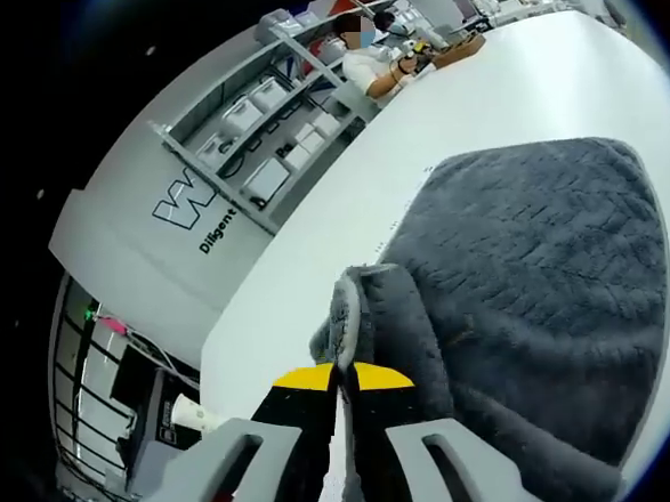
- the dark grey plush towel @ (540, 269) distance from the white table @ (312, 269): 0.386 metres
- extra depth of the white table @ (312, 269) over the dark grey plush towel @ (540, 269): 0.323 metres
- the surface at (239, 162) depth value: 2.271 metres
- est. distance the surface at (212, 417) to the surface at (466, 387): 0.489 metres
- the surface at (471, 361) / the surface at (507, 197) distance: 0.176 metres
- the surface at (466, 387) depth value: 0.131 metres
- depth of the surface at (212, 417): 0.368 metres
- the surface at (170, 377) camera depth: 1.783 metres
